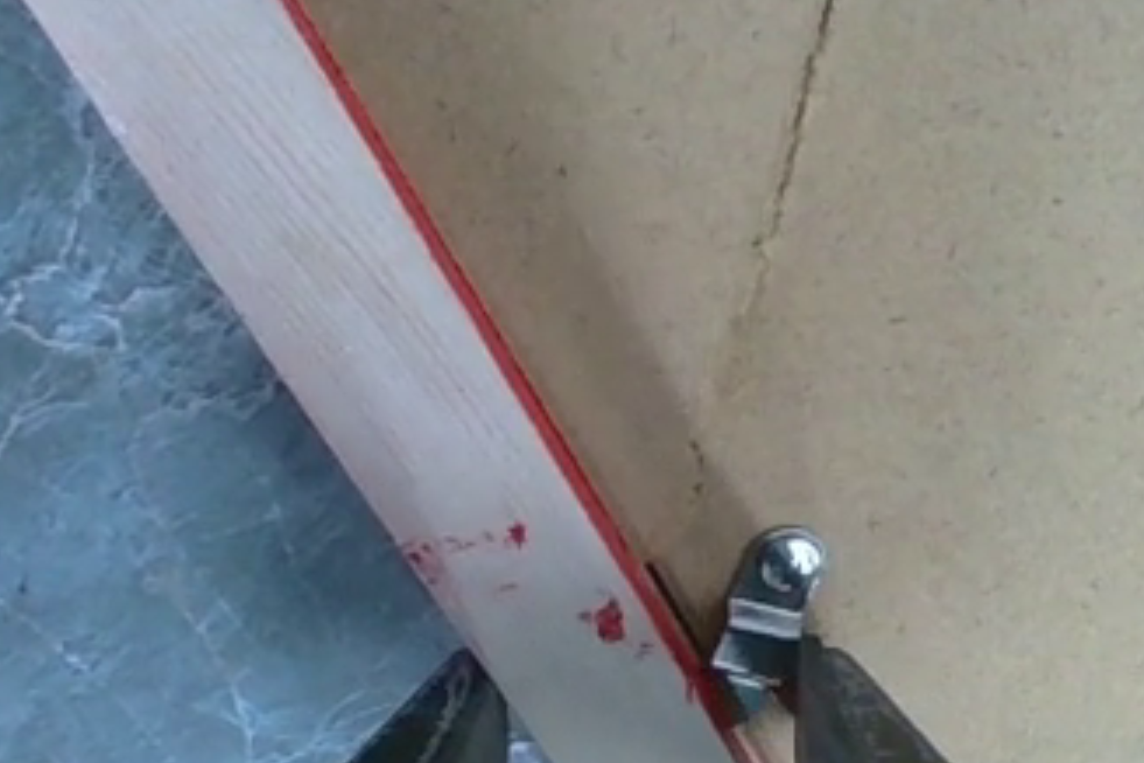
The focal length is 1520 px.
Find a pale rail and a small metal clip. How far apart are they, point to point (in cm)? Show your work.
Pale rail: pixel (215, 106), depth ≈ 10.7 cm
Small metal clip: pixel (771, 603), depth ≈ 14.4 cm
Gap in the image plane ≈ 5.6 cm
Depth gap = 14.4 − 10.7 = 3.7 cm
Total distance = √(gap in the image plane² + depth gap²) = √(5.6² + 3.7²) = 6.7 cm
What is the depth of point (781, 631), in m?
0.145
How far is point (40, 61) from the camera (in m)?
0.122
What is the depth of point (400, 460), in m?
0.122
